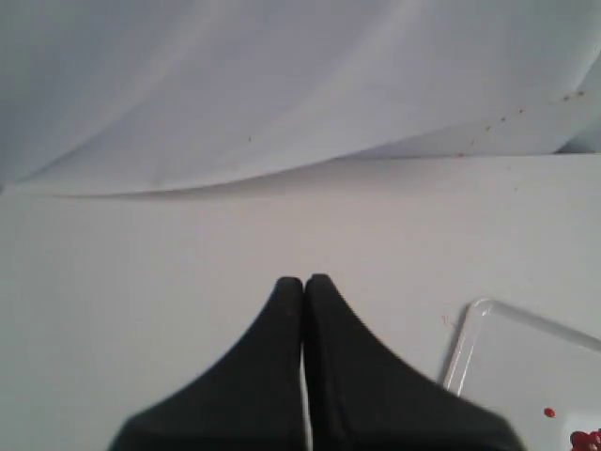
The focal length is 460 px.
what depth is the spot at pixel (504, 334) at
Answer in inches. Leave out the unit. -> 22.3
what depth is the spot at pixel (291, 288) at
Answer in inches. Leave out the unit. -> 4.2
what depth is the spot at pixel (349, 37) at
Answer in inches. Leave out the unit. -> 23.5
